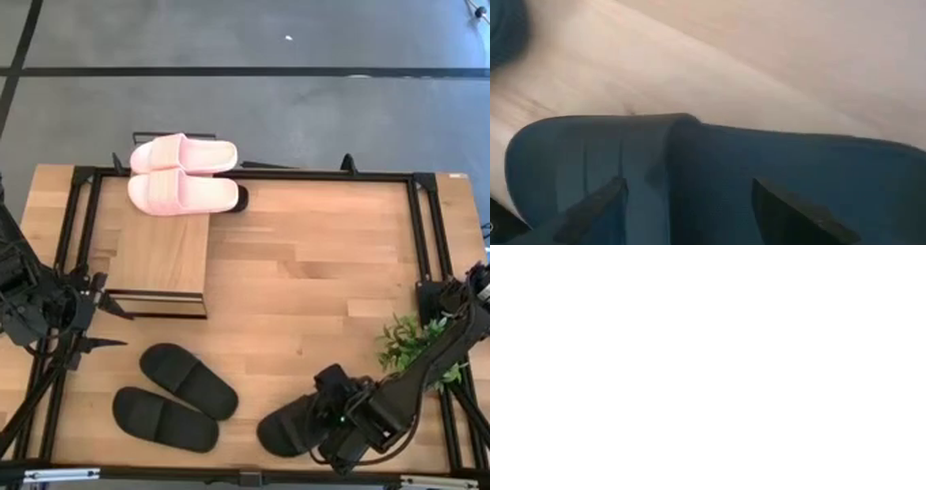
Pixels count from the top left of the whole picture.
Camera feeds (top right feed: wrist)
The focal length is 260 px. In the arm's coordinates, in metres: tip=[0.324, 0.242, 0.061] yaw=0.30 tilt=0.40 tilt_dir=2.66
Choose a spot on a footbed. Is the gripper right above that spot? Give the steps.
Footbed: at (833, 168)
Going straight down, the gripper lands at: (711, 168)
Offset right in the picture ~ 0.067 m
Offset up in the picture ~ 0.001 m
Picture right, in the arm's axes = (cos(yaw), sin(yaw)) = (cos(0.30), sin(0.30)) = (0.955, 0.296)
Picture up, in the arm's axes = (-sin(yaw), cos(yaw)) = (-0.296, 0.955)
Move = offset right * picture right + offset up * picture up = 0.067 * (0.955, 0.296) + 0.001 * (-0.296, 0.955) = (0.064, 0.021) m
New position = tip + move = (0.324, 0.242) + (0.064, 0.021) = (0.388, 0.263) m
Length of the move = sqrt(0.064**2 + 0.021**2) = 0.067 m
Lined up (within 0.02 m)? 0.067 >= 0.02, so no
